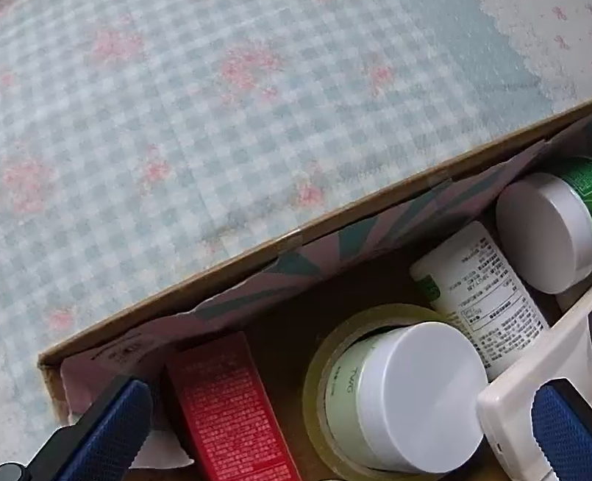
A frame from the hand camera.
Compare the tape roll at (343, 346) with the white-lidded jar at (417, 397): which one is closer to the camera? the white-lidded jar
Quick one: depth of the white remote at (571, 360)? 19.3 cm
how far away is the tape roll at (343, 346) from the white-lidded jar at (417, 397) 4.7 cm
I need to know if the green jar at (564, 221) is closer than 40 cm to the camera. yes
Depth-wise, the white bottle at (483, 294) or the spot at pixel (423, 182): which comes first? the spot at pixel (423, 182)
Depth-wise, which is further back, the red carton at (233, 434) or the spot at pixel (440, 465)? the red carton at (233, 434)
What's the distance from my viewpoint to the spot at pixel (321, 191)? 27.3 cm
